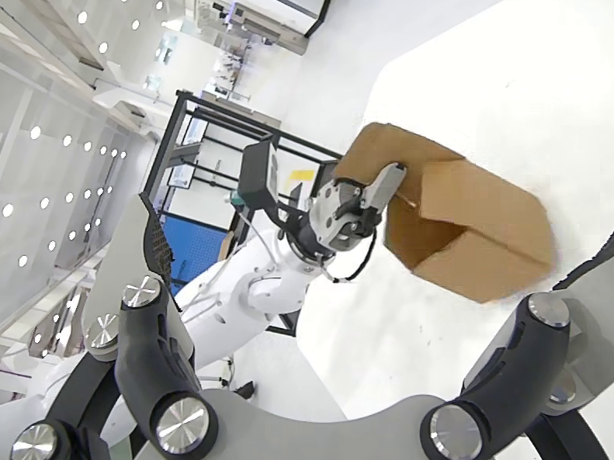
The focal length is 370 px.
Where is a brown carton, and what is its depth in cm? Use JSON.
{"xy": [480, 242], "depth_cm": 29.3}
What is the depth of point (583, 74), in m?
0.33
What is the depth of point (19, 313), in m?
5.16
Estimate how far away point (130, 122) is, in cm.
559.5
